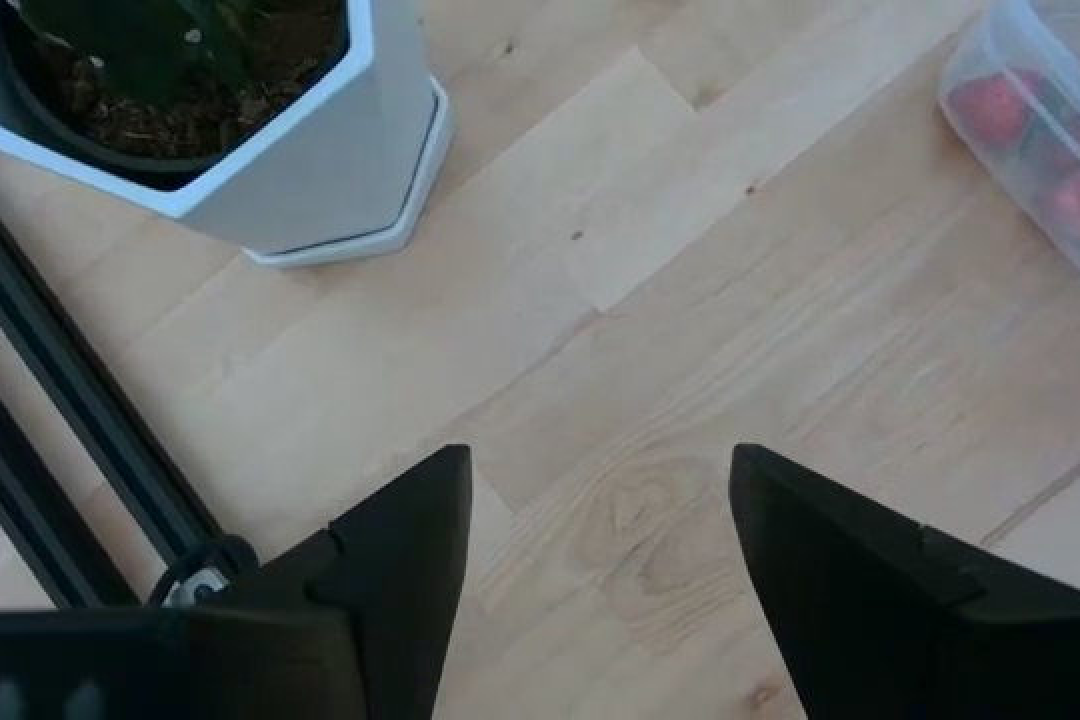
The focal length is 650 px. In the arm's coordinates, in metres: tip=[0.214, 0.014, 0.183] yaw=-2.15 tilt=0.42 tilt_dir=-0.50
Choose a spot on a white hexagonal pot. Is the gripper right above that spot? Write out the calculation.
White hexagonal pot: pixel (203, 121)
Where the gripper would land: (587, 436)
Offset right in the picture ≈ -0.121 m
Offset up in the picture ≈ 0.103 m
Picture right, in the arm's axes = (cos(yaw), sin(yaw)) = (cos(-2.15), sin(-2.15)) = (-0.547, -0.837)
Picture up, in the arm's axes = (-sin(yaw), cos(yaw)) = (0.837, -0.547)
Move = offset right × picture right + offset up × picture up = -0.121 × (-0.547, -0.837) + 0.103 × (0.837, -0.547) = (0.152, 0.045) m
New position = tip + move = (0.214, 0.014) + (0.152, 0.045) = (0.366, 0.059) m
Distance to move = √(0.152² + 0.045²) = 0.159 m
Lined up (within 0.02 m)? 0.159 ≥ 0.02, so no
